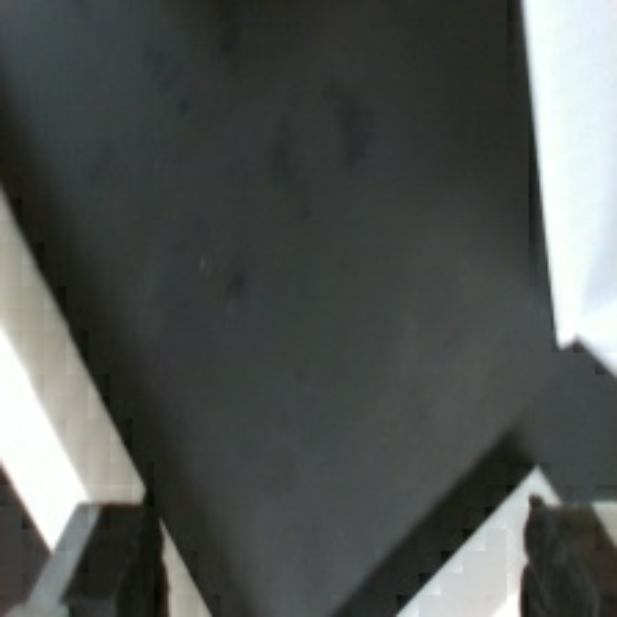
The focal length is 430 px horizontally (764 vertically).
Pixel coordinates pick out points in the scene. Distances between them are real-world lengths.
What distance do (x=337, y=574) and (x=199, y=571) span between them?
6.6 centimetres

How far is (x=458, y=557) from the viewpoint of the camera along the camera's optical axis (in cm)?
21.2

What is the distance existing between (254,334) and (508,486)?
0.13 meters

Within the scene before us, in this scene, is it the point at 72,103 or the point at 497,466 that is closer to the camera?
the point at 72,103

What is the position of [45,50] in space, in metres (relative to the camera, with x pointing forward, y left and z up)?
(0.166, 0.102, 0.054)

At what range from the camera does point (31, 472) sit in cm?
15.9

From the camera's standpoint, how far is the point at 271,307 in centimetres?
18.8

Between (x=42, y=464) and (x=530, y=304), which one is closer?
(x=42, y=464)

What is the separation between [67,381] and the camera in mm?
174

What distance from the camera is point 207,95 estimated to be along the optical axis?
0.17 m

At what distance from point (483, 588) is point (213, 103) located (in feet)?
0.56

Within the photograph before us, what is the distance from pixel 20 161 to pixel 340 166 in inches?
4.98

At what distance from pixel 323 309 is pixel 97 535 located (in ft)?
0.40

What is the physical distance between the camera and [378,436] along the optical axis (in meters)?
0.20

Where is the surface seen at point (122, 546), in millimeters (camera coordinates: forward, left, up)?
(74, 32, -23)

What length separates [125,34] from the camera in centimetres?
16.6

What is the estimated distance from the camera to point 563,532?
0.08 metres

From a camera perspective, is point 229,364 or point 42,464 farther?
point 229,364

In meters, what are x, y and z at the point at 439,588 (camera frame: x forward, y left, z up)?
(0.211, -0.061, -0.077)

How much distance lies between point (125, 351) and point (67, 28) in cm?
7.4

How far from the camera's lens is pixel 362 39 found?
17.2 centimetres
